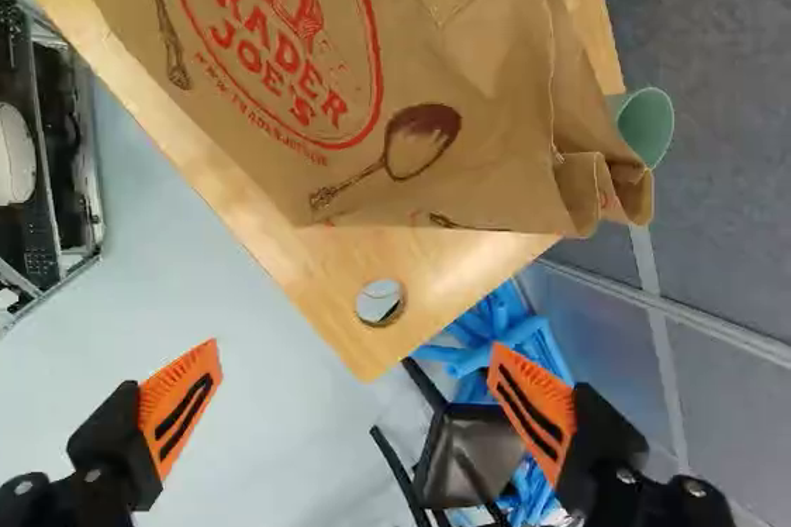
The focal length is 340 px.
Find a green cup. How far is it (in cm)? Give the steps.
Pixel: (642, 112)
Endpoints: (636, 91), (659, 162)
Apparent size = sqrt((659 - 636)**2 + (162 - 91)**2) = 75 px
True size ~ 8.1 cm
Distance from the camera = focal length * true size / apparent size = 340 * 8.1 / 75 = 36.7 cm
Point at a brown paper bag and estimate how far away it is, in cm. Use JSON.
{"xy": [389, 75], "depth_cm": 19.1}
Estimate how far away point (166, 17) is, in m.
0.26
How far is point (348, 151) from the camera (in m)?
0.27
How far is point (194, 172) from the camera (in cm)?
36.8
